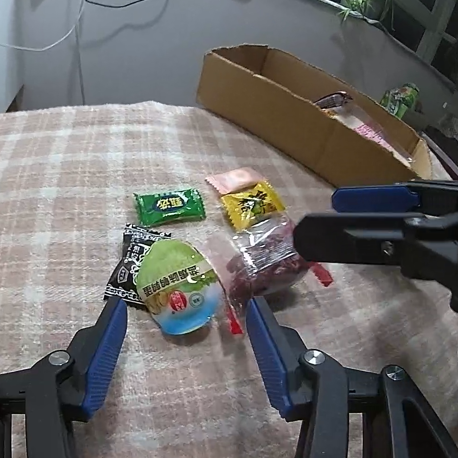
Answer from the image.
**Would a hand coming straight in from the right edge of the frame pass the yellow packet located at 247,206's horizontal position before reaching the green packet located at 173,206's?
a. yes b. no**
a

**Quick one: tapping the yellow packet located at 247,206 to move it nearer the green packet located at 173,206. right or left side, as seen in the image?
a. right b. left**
a

